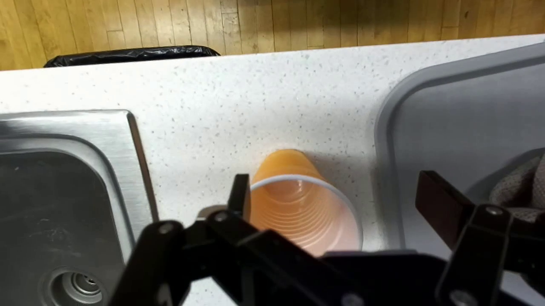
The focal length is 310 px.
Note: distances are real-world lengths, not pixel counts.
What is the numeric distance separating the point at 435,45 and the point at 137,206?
33.0 centimetres

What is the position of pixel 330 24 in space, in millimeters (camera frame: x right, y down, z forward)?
(192, -440, 1088)

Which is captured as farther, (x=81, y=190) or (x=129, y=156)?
(x=81, y=190)

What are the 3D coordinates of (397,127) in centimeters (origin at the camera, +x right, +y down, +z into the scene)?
(11.7, -2.1, 29.7)

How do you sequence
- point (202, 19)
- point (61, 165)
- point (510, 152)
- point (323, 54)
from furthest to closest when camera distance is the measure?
point (202, 19) → point (61, 165) → point (510, 152) → point (323, 54)

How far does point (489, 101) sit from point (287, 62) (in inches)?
7.57

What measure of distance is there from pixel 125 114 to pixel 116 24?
39.15 inches

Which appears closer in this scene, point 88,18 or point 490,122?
point 490,122

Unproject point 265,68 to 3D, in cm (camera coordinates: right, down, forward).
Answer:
(-0.9, -7.5, 28.6)

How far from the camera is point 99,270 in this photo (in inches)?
20.01

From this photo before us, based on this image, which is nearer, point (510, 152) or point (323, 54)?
point (323, 54)

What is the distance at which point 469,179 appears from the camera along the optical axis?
31.3 cm

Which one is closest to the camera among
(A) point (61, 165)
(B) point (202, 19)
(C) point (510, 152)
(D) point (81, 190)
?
(C) point (510, 152)

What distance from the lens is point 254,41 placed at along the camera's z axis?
1108 millimetres

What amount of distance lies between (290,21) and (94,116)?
92.1 centimetres

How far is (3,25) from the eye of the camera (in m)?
1.099

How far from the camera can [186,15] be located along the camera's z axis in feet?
3.569

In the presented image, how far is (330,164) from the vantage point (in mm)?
312

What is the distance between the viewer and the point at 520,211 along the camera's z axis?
267 mm

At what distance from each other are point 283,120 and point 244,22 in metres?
0.903

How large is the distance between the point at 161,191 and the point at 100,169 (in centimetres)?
6.4

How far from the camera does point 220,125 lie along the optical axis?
301 mm

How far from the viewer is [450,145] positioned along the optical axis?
0.993 ft
